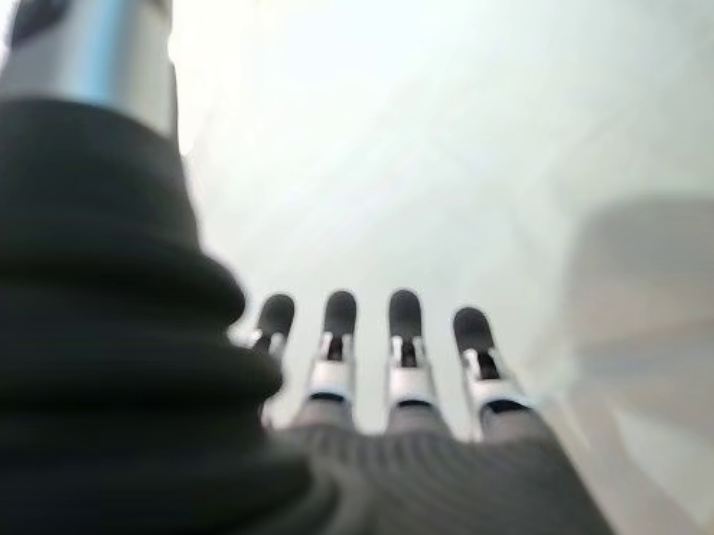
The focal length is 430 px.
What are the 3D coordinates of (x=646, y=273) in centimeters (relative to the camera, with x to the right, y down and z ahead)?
(19.7, 0.4, 30.4)

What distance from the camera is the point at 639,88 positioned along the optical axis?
31.9 cm

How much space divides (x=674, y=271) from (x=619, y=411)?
100 millimetres

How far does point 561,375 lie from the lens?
313 mm

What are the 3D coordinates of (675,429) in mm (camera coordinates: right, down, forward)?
(205, 104, 287)

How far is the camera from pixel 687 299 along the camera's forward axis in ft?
0.960

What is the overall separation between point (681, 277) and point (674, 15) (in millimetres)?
190

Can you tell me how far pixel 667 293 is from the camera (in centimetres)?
29.7

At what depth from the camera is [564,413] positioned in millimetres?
307

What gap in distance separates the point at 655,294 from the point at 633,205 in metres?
0.064

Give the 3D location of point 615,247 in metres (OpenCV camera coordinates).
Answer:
(0.182, -0.014, 0.314)

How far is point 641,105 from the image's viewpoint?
1.041ft

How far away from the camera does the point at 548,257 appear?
331mm

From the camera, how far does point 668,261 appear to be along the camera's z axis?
0.301 m

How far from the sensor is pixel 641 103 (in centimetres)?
31.8
